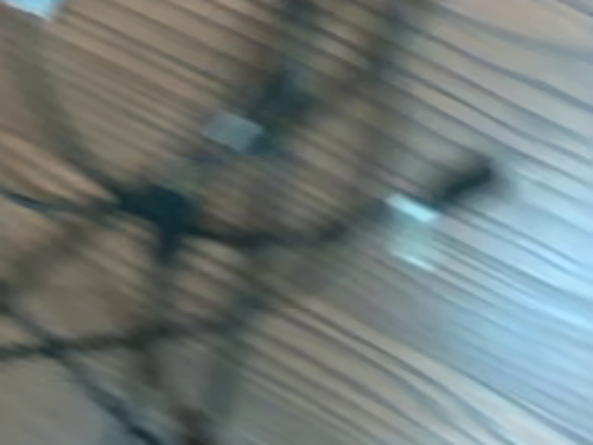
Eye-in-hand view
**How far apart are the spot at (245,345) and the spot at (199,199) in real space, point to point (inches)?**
2.2 inches.

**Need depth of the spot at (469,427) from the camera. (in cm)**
27.2 centimetres.

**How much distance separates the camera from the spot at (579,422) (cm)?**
27.0 centimetres.

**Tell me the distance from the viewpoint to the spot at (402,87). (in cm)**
27.5 centimetres.

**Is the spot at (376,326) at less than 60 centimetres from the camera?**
Yes.

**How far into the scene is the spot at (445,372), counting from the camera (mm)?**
273 millimetres.

